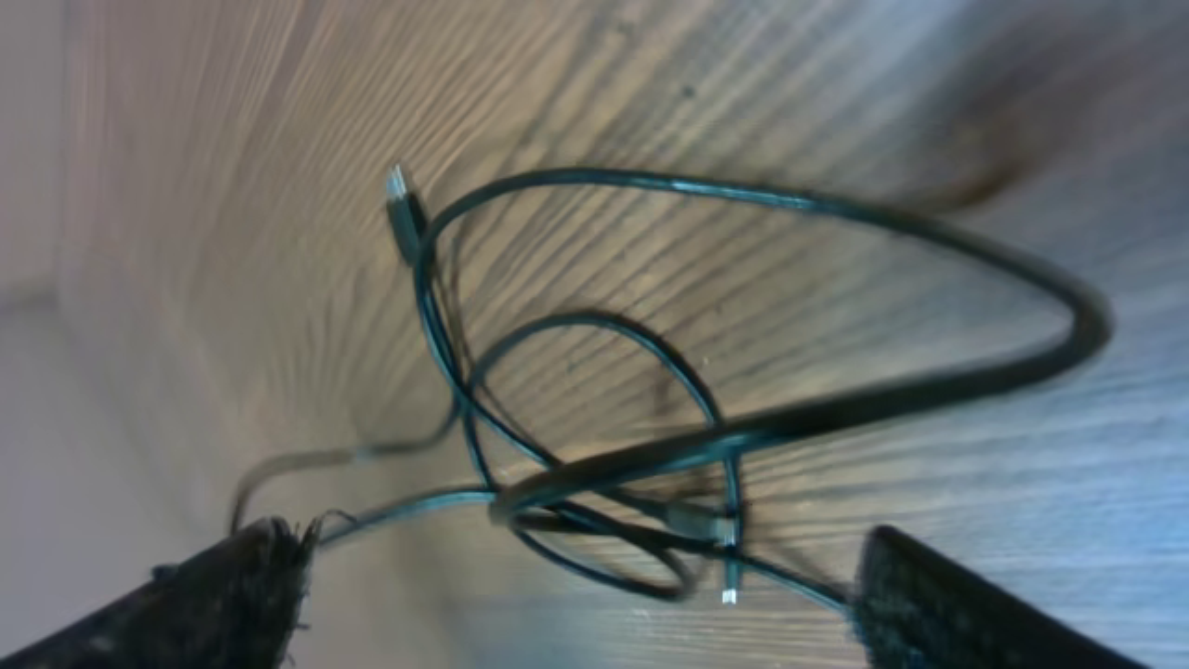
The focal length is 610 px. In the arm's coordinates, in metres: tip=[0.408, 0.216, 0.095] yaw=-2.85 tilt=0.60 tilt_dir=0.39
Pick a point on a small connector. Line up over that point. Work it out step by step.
Small connector: pixel (405, 214)
Going straight down, the gripper lands at: (798, 316)
Offset right in the picture ≈ -0.166 m
Offset up in the picture ≈ 0.000 m
Picture right, in the arm's axes = (cos(yaw), sin(yaw)) = (cos(-2.85), sin(-2.85)) = (-0.958, -0.287)
Picture up, in the arm's axes = (-sin(yaw), cos(yaw)) = (0.287, -0.958)
Move = offset right * picture right + offset up * picture up = -0.166 * (-0.958, -0.287) + 0.000 * (0.287, -0.958) = (0.159, 0.048) m
New position = tip + move = (0.408, 0.216) + (0.159, 0.048) = (0.567, 0.264) m
Length of the move = sqrt(0.159^2 + 0.048^2) = 0.166 m
Lined up already (within 0.02 m)? 0.166 >= 0.02, so no
